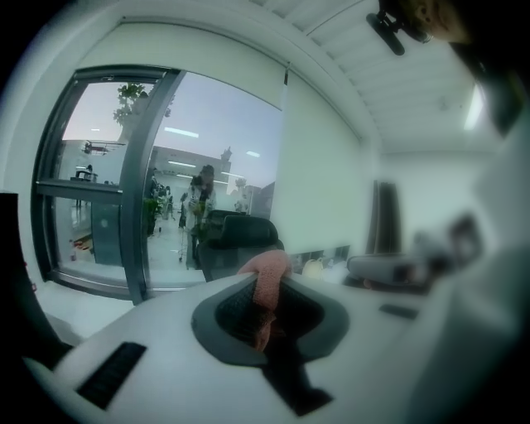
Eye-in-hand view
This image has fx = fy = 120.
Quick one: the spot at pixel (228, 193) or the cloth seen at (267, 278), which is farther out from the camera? the spot at pixel (228, 193)
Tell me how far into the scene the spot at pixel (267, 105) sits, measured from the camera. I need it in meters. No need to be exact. approx. 0.81 m
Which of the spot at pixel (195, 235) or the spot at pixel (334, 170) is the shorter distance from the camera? the spot at pixel (195, 235)
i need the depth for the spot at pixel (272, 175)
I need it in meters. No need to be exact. approx. 0.92 m
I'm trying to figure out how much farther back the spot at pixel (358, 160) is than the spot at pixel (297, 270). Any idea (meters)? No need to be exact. approx. 0.30 m
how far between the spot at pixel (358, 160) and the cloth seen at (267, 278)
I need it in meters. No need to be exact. approx. 2.34 m
